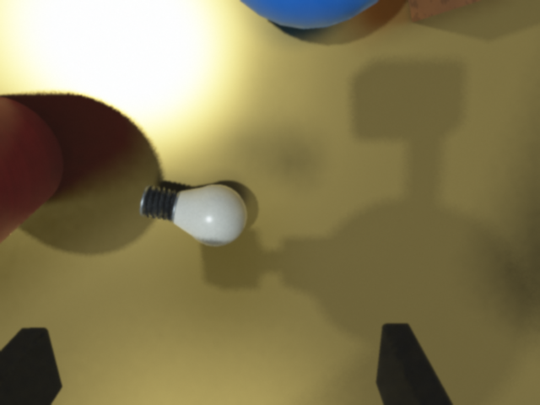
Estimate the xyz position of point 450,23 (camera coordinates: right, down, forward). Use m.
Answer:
(0.072, -0.072, 0.150)

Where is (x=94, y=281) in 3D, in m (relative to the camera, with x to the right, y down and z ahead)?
(-0.085, 0.038, 0.182)

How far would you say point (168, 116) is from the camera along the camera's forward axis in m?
0.158

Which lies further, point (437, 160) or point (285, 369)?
point (285, 369)

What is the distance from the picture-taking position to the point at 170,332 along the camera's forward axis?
0.193 metres

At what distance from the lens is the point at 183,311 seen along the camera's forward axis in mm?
189

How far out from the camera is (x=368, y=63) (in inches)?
6.06

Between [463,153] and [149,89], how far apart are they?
140 mm

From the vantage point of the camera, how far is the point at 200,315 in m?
0.190

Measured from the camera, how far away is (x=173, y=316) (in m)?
0.190

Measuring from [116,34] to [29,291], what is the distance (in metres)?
0.128

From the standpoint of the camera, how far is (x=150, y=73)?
152mm

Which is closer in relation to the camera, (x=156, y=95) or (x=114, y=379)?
(x=156, y=95)

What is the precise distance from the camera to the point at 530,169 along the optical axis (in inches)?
6.77

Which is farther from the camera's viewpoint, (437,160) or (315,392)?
(315,392)

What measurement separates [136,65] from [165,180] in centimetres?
4.9

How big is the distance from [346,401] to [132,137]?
0.183 meters
